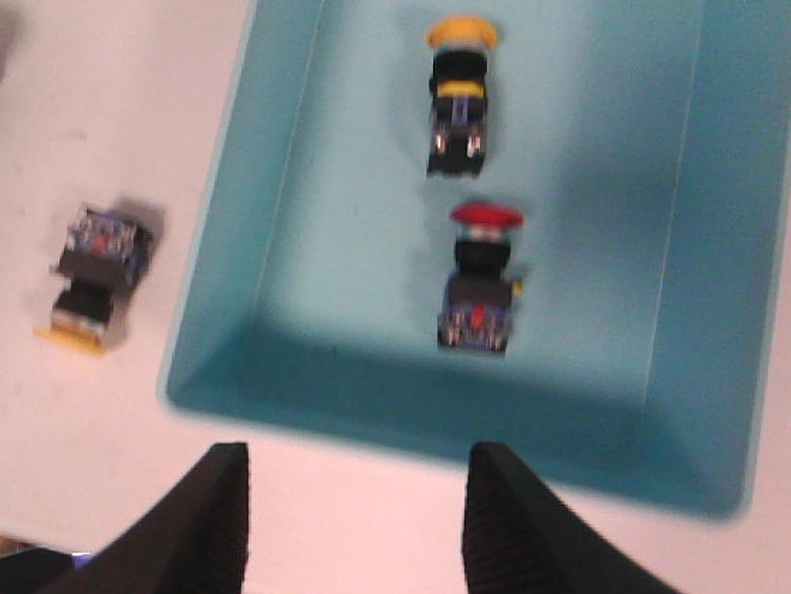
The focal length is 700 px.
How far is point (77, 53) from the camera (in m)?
0.423
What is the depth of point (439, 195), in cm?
40.2
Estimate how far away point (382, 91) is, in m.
0.411
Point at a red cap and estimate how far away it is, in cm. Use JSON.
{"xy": [484, 213], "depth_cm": 36.3}
